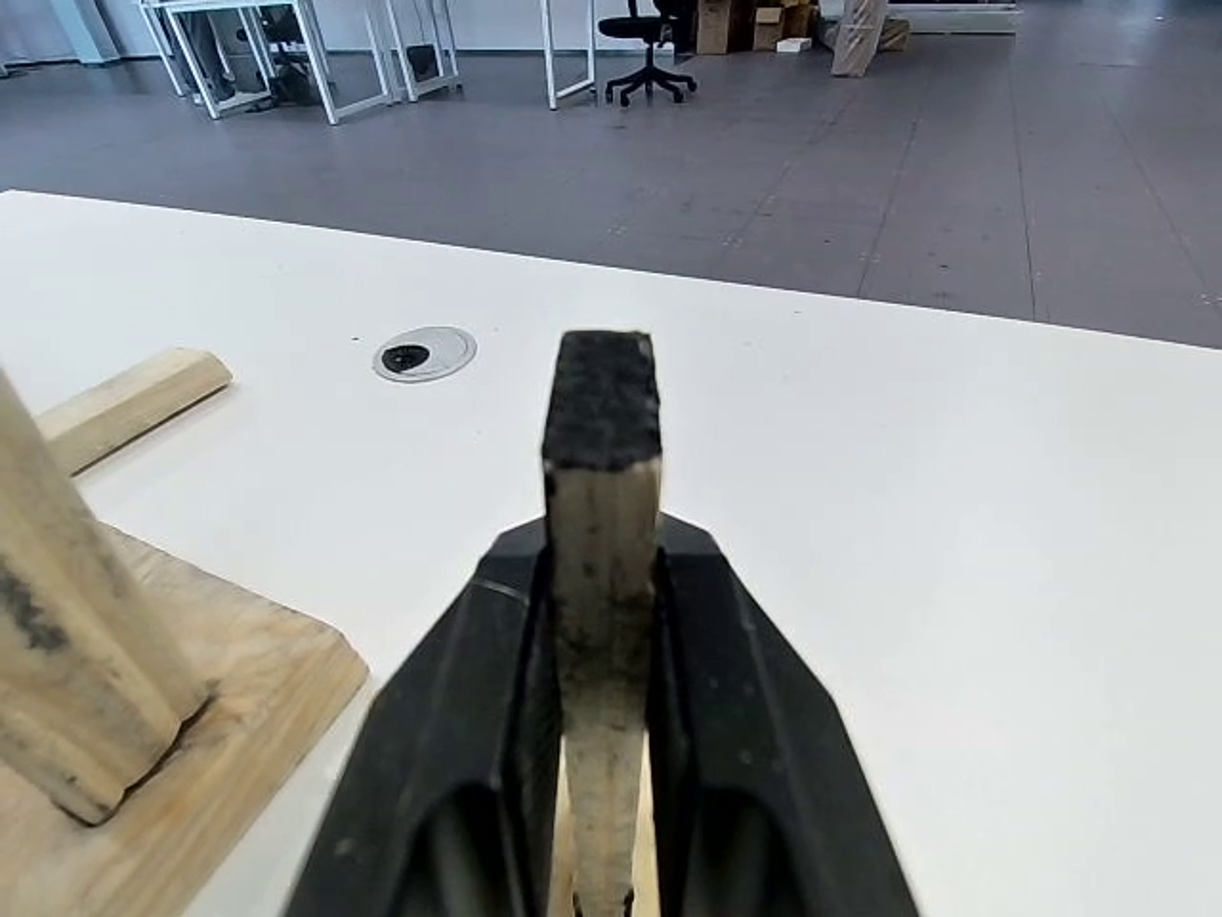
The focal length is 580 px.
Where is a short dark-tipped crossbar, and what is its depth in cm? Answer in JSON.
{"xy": [604, 535], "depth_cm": 6.6}
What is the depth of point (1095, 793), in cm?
15.3
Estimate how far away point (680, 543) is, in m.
0.08
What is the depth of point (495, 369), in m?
0.32
